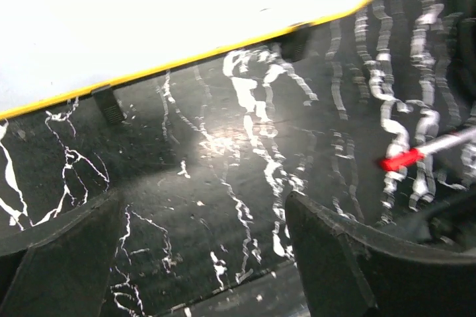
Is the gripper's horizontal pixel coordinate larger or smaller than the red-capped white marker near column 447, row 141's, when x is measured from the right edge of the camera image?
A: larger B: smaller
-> A
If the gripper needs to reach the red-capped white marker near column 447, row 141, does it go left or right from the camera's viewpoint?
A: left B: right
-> B
